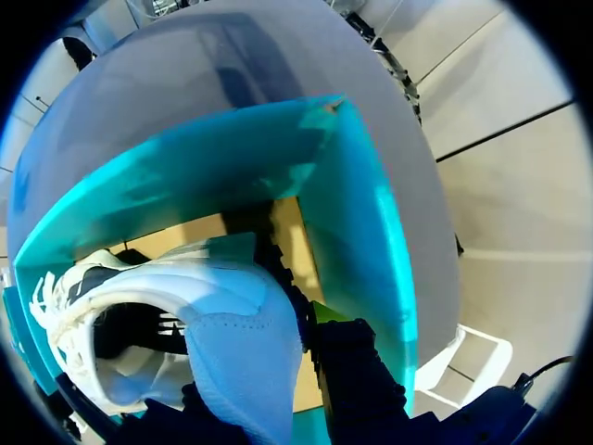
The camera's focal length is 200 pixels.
The actual distance between the spot at (311, 368) and the spot at (240, 214) is close to 19.6 cm.
The actual distance between the spot at (199, 210) and the spot at (426, 270) is close to 28.8 cm.
The actual distance between the spot at (334, 298) and the spot at (307, 274) is close to 4.4 cm.
The estimated depth of the spot at (395, 345) from the camera is 7.4 cm.
The spot at (311, 368) has a depth from the camera of 18.9 cm.
